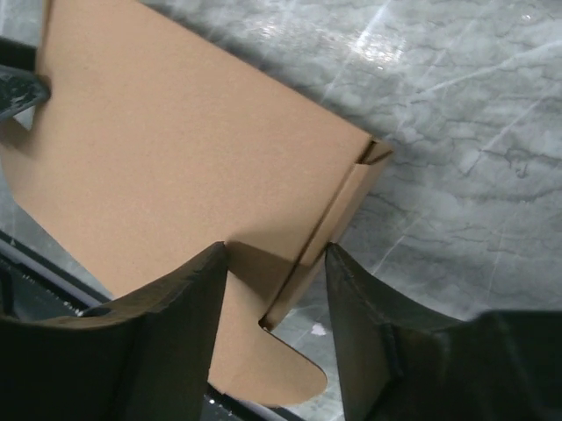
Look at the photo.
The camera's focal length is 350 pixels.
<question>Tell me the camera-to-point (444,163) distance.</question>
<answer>roughly 0.157 meters</answer>
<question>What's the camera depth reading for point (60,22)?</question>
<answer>roughly 0.168 meters</answer>
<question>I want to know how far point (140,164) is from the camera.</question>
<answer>roughly 0.165 meters</answer>
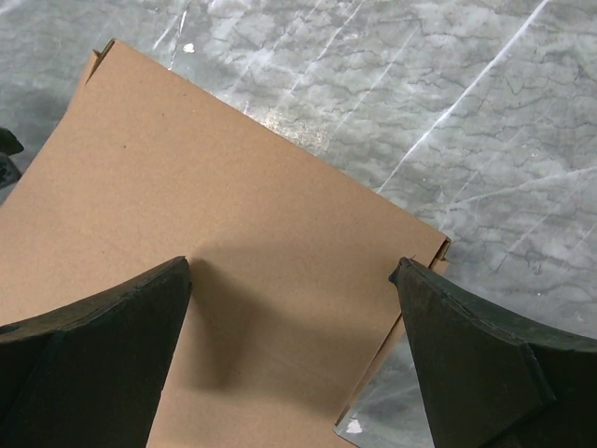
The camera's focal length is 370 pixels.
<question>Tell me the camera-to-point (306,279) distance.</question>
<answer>roughly 0.151 meters</answer>
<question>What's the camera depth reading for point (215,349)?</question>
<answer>roughly 0.149 meters</answer>
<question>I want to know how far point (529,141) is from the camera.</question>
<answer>roughly 0.190 meters</answer>
